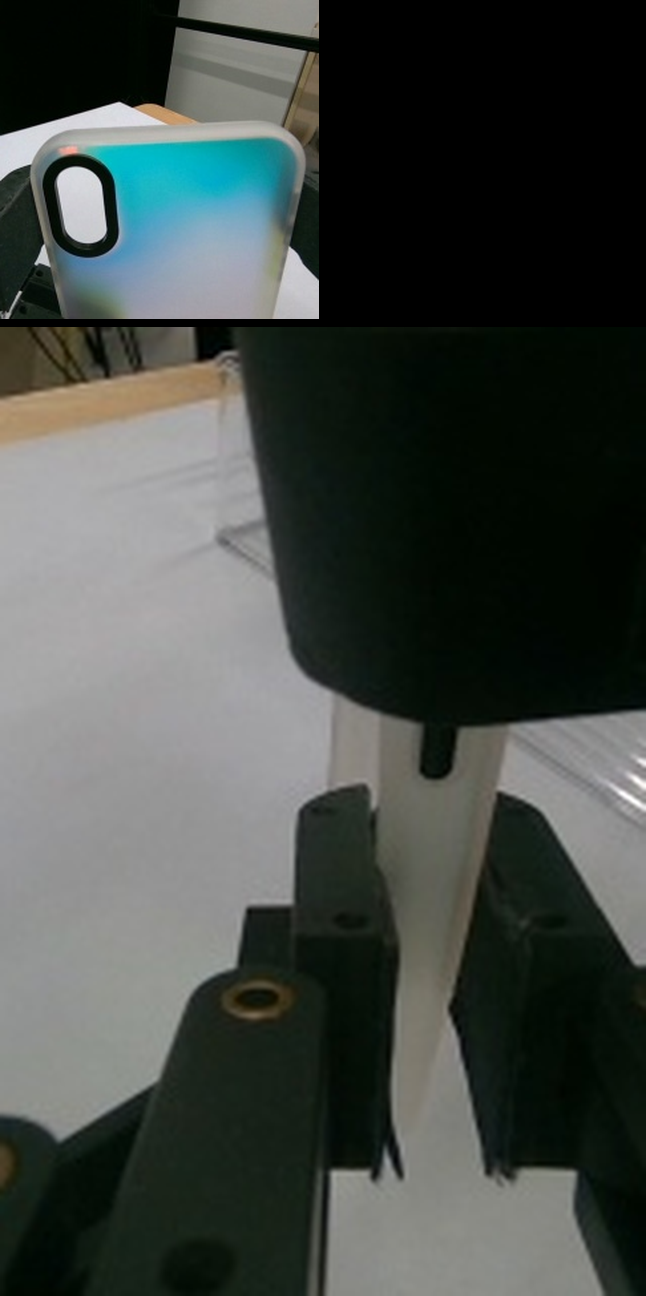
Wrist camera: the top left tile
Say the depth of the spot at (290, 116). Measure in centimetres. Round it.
roughly 143 cm
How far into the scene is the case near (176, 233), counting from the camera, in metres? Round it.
roughly 0.07 m
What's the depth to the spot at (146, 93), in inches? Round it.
roughly 64 in
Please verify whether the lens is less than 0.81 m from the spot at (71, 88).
no
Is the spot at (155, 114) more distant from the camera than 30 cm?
yes
